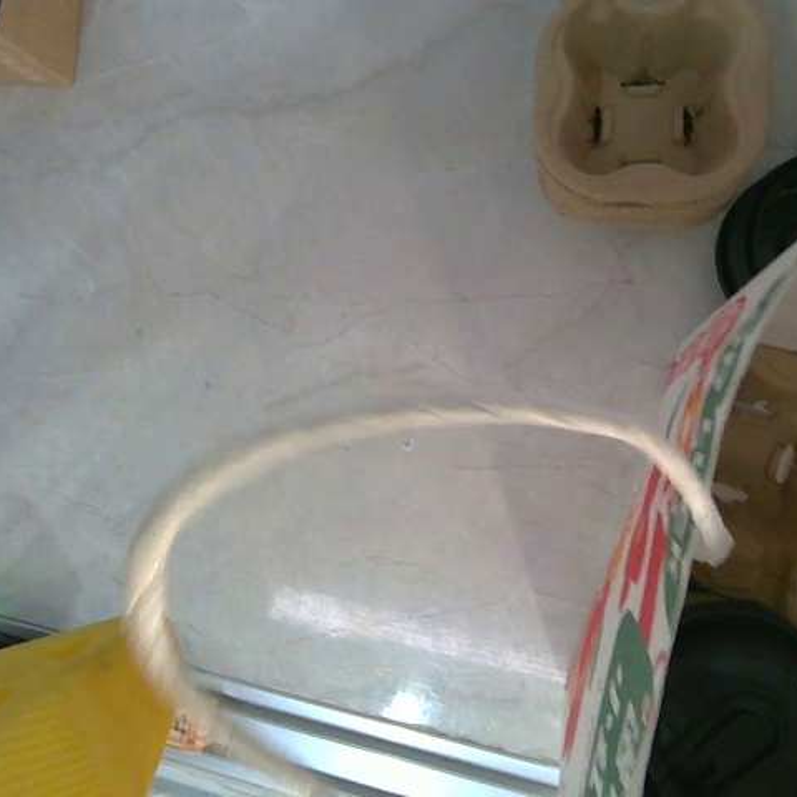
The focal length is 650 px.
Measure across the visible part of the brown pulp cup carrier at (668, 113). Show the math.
True span ≈ 10.3 cm
Opposite edges: (535, 113), (767, 113)
Span in the image = 767 - 535 = 232 px
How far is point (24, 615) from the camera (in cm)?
42.6
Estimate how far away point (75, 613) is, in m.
0.420
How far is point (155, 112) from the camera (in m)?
0.425
